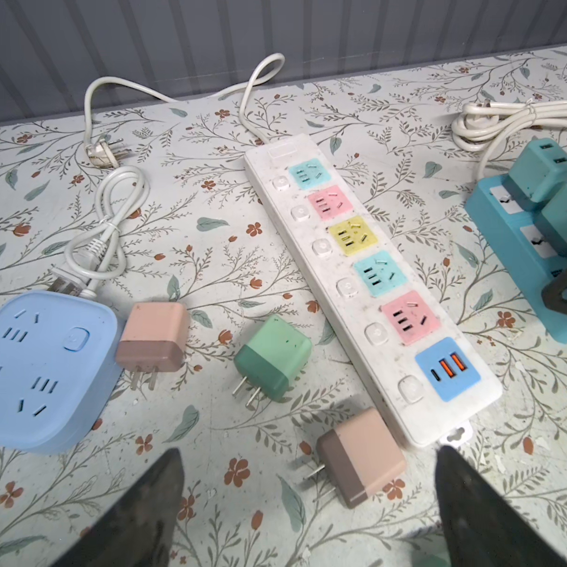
Q1. In a left-right flipped copy of this picture, which side would the teal socket block at (507, 230) be on relative to the white power strip, right or left?
A1. left

Q2. If you traced a finger across the picture starting from its right side, would it hit the white power strip after the teal socket block at (507, 230)?
A2. yes

